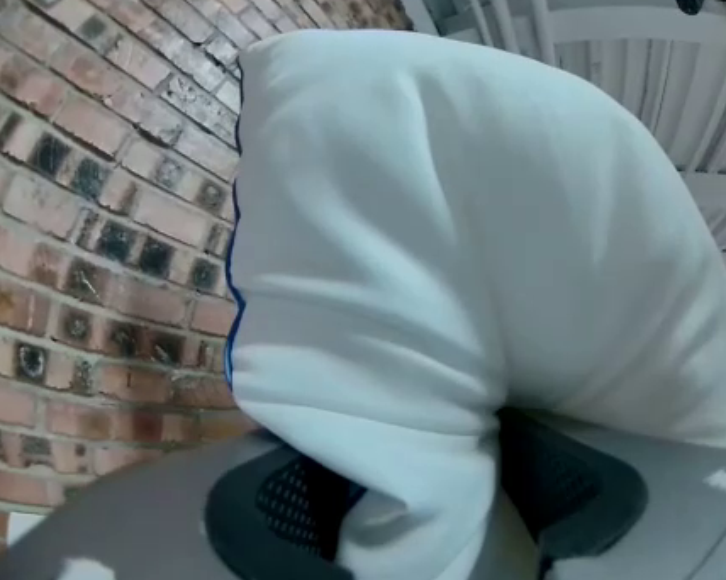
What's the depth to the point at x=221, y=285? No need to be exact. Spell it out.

forty-three centimetres

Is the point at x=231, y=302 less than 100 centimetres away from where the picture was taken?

yes

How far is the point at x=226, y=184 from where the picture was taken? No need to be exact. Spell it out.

forty-two centimetres

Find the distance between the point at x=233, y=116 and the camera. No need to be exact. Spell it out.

forty centimetres

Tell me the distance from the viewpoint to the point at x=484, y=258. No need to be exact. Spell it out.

six centimetres

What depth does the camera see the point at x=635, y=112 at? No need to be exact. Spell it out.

ninety-three centimetres

